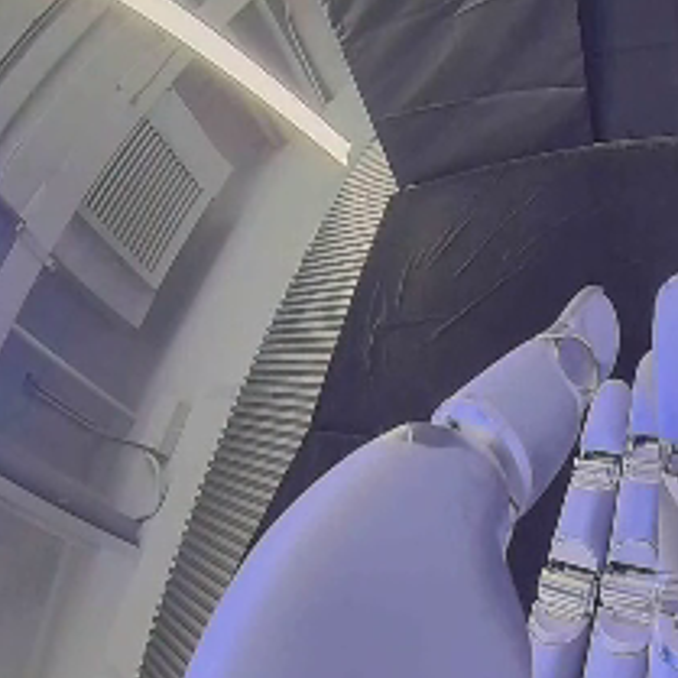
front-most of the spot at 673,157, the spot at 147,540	the spot at 673,157
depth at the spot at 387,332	1.19 meters
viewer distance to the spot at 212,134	2.29 meters
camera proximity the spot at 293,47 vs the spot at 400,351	the spot at 400,351
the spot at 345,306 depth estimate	1.50 meters
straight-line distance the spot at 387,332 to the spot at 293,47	1.77 meters
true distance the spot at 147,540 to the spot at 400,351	1.30 meters
